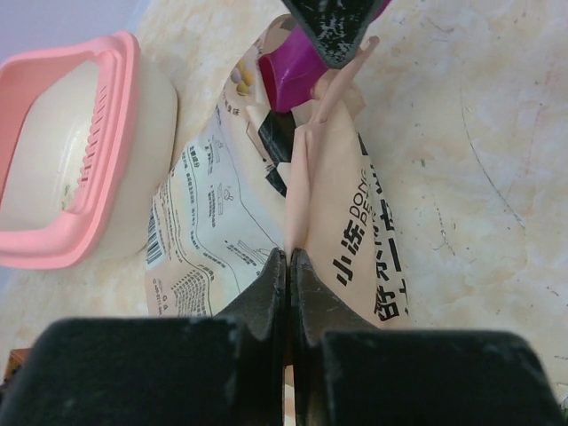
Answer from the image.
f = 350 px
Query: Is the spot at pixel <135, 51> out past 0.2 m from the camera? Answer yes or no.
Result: Yes.
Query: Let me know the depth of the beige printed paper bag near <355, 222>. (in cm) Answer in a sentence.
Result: The beige printed paper bag near <355, 222> is at a depth of 17.1 cm.
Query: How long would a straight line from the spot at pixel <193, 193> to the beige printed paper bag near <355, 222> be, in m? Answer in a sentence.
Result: The direct distance between the spot at pixel <193, 193> and the beige printed paper bag near <355, 222> works out to 0.133 m.
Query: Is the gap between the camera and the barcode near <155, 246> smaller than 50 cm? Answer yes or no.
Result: Yes.
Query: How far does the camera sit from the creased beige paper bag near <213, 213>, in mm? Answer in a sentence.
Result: Looking through the camera, the creased beige paper bag near <213, 213> is about 233 mm away.
